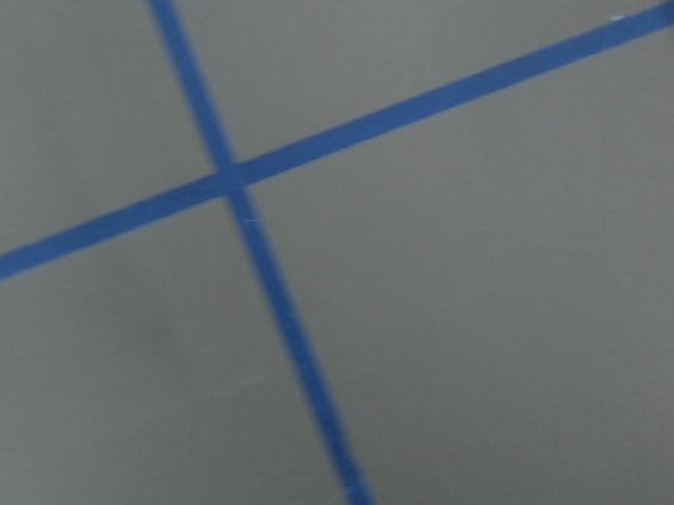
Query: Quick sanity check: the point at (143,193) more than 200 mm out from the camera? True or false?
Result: True
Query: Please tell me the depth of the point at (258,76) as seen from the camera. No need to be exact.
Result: 295 mm
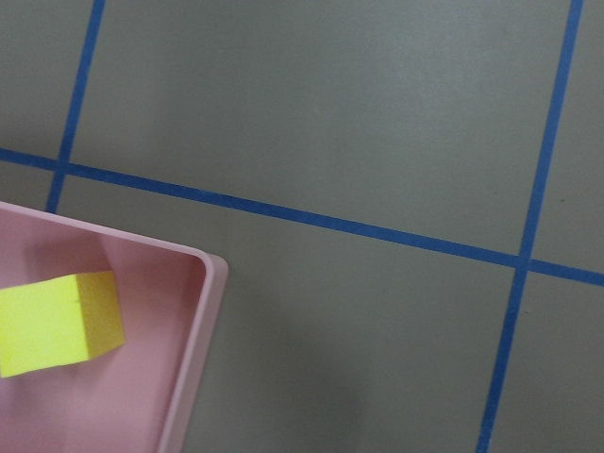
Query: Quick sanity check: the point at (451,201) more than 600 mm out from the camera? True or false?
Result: False
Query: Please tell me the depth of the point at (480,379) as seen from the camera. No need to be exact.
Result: 351 mm
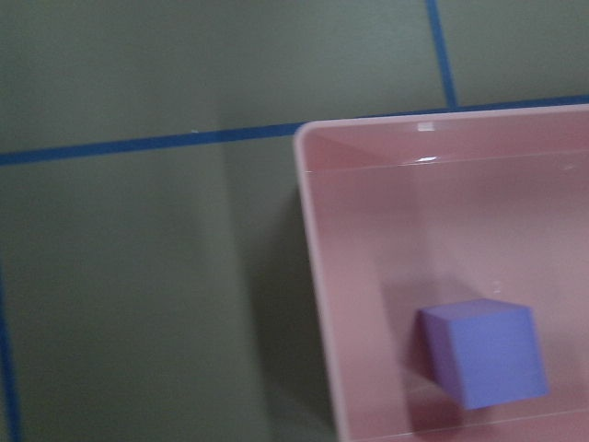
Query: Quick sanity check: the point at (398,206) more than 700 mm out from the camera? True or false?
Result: False
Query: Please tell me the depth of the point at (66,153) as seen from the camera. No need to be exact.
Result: 373 mm
